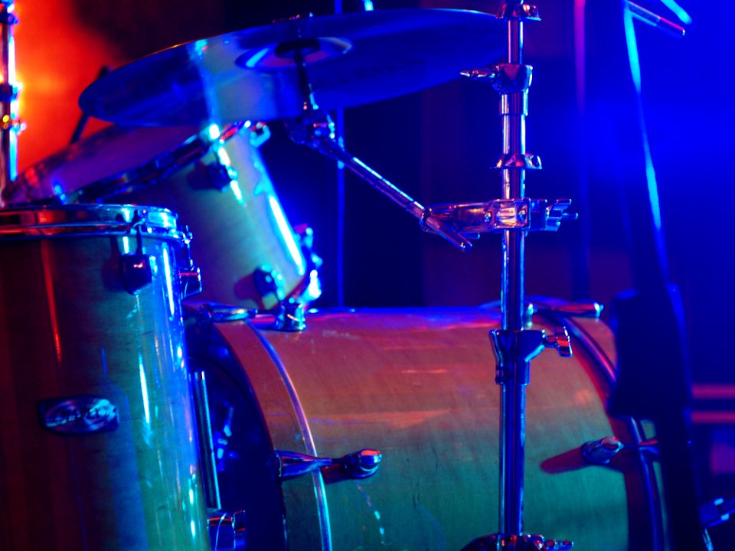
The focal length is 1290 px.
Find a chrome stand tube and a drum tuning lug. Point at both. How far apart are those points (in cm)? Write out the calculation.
Chrome stand tube: pixel (514, 301), depth ≈ 127.3 cm
Drum tuning lug: pixel (315, 463), depth ≈ 132.6 cm
Offset across the image ≈ 26.0 cm
Depth offset = 132.6 - 127.3 = 5.3 cm
Total distance = sqrt(offset across the image^2 + depth offset^2) = sqrt(26.0^2 + 5.3^2) = 26.5 cm
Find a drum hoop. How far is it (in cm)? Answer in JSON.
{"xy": [129, 174], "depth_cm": 154.3}
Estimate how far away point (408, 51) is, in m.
1.51
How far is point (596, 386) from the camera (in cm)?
152.6
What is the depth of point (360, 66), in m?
1.56
